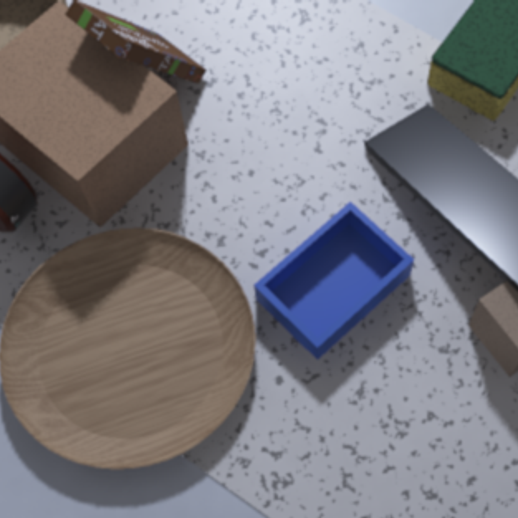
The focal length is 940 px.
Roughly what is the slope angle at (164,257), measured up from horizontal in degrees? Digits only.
24
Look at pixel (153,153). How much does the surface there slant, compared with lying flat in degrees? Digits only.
90
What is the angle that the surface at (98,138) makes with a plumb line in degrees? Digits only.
90
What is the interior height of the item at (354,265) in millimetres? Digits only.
24
